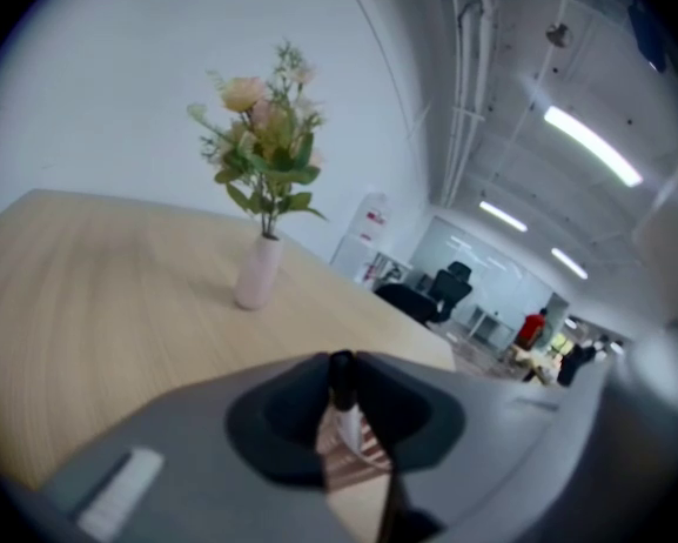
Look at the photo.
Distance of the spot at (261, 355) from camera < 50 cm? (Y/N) Y
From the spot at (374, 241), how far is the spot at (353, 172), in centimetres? 68.4 cm
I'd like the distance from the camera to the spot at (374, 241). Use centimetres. 169.0 cm
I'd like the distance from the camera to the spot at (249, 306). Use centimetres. 27.5 cm
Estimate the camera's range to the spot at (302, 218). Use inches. 43.6 in
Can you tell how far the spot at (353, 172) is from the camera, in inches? 49.9 in
